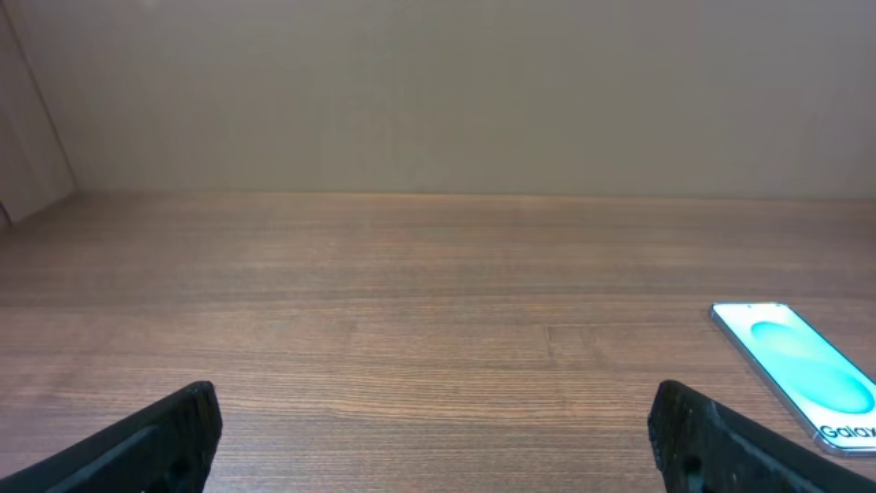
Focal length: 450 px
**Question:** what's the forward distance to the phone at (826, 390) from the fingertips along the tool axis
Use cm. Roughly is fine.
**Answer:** About 16 cm.

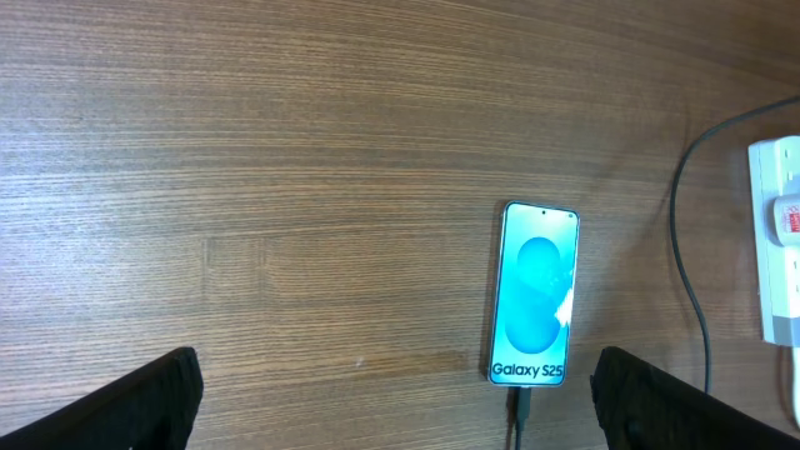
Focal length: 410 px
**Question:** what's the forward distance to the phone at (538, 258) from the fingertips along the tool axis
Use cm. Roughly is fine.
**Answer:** About 22 cm.

